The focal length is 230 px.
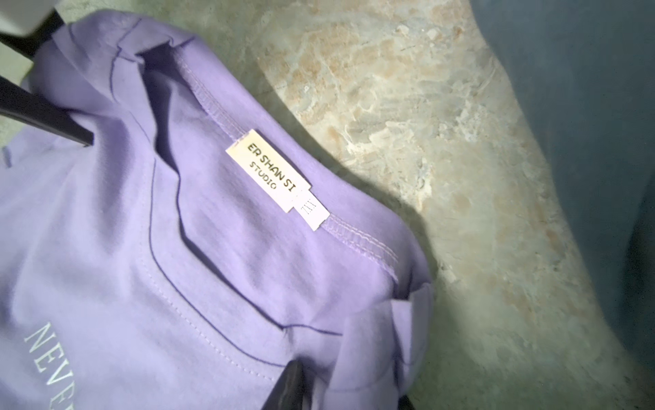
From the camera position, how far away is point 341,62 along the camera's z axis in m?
0.126

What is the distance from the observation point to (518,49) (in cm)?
10.5

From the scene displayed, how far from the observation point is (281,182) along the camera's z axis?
10.8cm

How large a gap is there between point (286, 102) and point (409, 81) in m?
0.066

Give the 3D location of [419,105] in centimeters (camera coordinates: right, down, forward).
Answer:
(4.5, -4.6, 11.5)

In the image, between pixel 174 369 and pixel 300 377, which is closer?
pixel 300 377

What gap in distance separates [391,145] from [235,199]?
0.080m

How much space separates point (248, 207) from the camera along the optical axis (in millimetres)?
107

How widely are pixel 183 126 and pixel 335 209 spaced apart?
0.087 metres

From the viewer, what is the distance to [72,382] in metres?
0.112

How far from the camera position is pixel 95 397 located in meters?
0.110

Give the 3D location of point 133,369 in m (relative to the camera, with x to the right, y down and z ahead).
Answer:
(-0.091, 0.071, 0.106)

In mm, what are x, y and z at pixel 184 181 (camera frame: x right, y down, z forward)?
(-70, -10, 111)

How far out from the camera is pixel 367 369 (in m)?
0.068

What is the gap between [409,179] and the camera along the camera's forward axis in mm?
111

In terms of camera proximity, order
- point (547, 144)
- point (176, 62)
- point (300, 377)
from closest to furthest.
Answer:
point (300, 377)
point (547, 144)
point (176, 62)

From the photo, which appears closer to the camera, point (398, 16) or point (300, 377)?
point (300, 377)

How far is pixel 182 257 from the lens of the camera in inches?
4.15

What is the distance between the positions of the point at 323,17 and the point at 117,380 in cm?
20.2

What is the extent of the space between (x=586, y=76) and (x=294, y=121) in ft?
0.406

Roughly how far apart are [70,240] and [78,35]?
9.9cm

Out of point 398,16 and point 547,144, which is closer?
point 547,144

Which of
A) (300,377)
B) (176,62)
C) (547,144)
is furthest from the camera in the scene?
(176,62)
